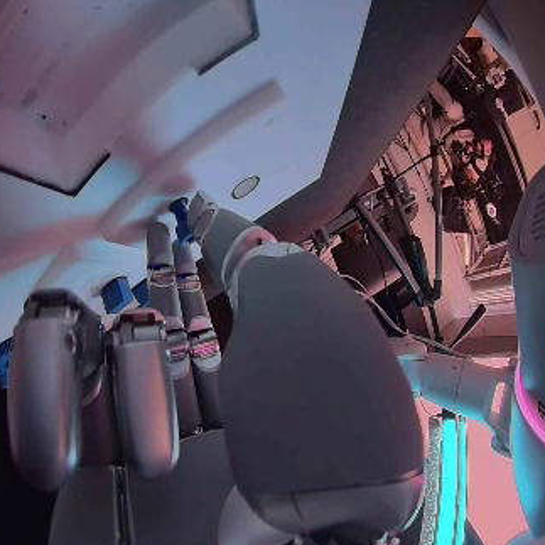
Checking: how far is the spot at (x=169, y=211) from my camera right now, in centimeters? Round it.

Its depth is about 13 centimeters.

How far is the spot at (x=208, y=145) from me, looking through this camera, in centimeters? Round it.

Depth: 10 centimeters.

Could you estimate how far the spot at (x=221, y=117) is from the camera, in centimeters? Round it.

Roughly 9 centimeters.

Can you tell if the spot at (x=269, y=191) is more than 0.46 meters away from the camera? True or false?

false

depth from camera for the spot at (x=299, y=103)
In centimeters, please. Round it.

Estimated at 12 centimeters.

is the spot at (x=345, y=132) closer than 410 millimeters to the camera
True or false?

true

